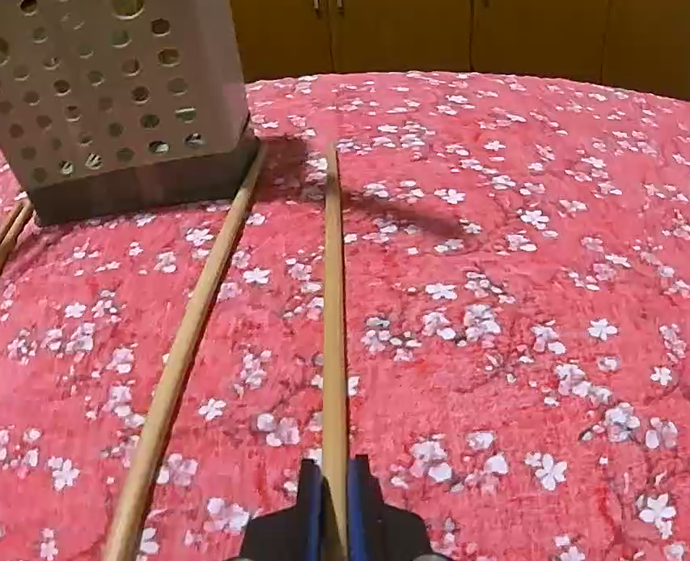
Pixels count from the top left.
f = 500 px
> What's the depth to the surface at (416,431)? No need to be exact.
135 mm
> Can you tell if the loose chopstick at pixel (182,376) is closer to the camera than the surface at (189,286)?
yes
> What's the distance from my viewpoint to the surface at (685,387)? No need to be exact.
135 mm
